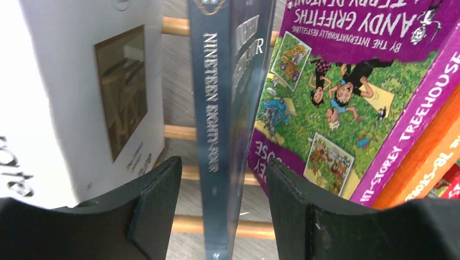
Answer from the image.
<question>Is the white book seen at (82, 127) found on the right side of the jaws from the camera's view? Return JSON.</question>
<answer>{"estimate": false}</answer>
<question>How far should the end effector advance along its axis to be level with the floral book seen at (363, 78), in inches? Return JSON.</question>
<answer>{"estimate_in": 1.1}</answer>
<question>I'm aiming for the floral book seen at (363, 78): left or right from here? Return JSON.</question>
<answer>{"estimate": "right"}</answer>
